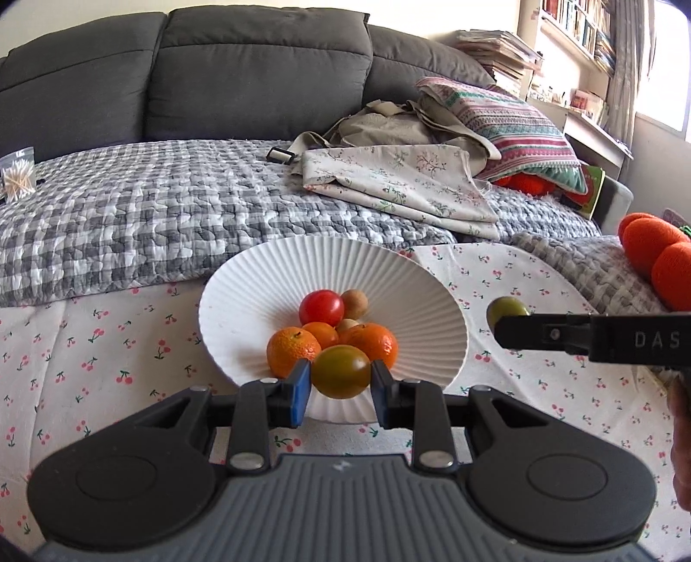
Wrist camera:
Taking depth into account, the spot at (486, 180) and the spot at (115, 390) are 69.7 cm apart.
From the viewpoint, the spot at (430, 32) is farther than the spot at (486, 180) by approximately 34.2 cm.
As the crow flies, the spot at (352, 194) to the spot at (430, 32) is 110.6 cm.
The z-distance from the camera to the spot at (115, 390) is 19.2 cm.
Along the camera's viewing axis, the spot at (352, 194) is 40.3 cm out.
